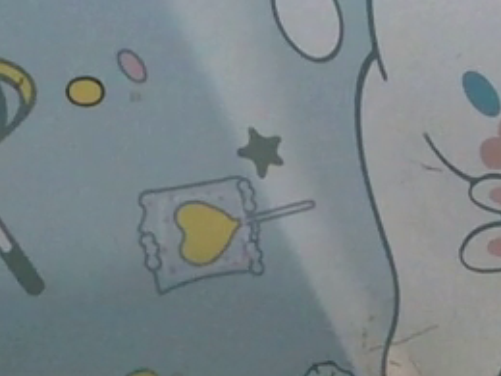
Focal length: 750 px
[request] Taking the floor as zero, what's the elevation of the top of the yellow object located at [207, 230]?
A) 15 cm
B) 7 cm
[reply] B
